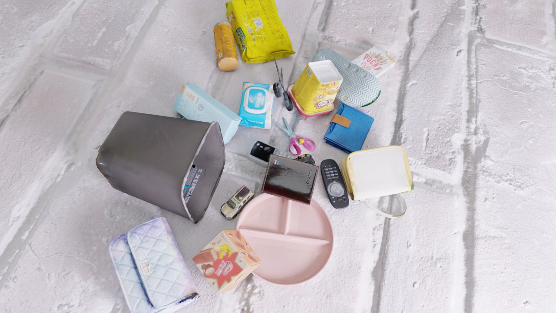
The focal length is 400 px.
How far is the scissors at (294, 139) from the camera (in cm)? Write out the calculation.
Opposite edges: (274, 121), (311, 151)
Real size parallel to the image plane ≈ 12.5 cm
Size in pixels = √((311 - 274)² + (151 - 121)²) = 48 px
Depth = focal length × real size / size in pixels = 400 × 12.5 / 48 = 104.2 cm
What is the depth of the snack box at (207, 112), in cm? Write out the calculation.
Opposite edges: (179, 92), (235, 133)
Real size parallel to the image plane ≈ 17.9 cm
Size in pixels = √((235 - 179)² + (133 - 92)²) = 69 px
Depth = focal length × real size / size in pixels = 400 × 17.9 / 69 = 103.8 cm
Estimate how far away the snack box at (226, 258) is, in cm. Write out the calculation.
Opposite edges: (204, 277), (248, 243)
Real size parallel to the image plane ≈ 11.8 cm
Size in pixels = √((248 - 204)² + (277 - 243)²) = 56 px
Depth = focal length × real size / size in pixels = 400 × 11.8 / 56 = 84.3 cm
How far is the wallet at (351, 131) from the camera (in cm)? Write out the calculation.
Opposite edges: (357, 109), (339, 149)
Real size parallel to the image plane ≈ 11.7 cm
Size in pixels = √((357 - 339)² + (149 - 109)²) = 44 px
Depth = focal length × real size / size in pixels = 400 × 11.7 / 44 = 106.4 cm
